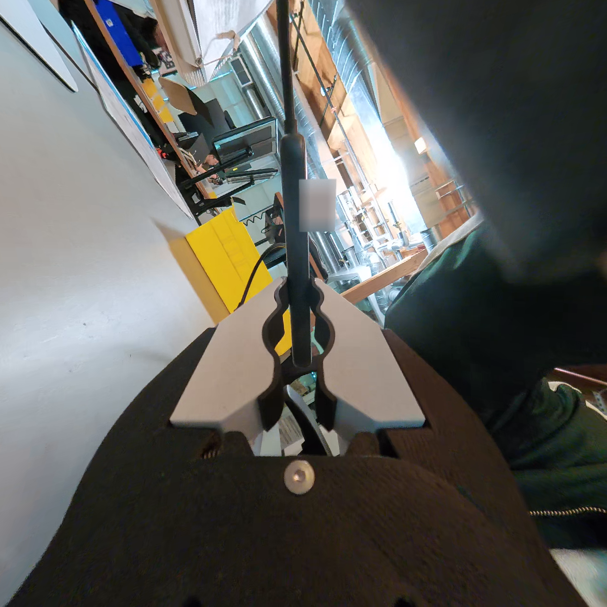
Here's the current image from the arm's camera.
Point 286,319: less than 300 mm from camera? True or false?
False.
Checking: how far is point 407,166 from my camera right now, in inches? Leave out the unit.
104
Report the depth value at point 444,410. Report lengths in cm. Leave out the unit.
7
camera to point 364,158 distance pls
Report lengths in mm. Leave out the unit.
4520
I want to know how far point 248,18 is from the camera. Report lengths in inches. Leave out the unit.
13
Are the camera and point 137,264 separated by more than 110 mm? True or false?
True.
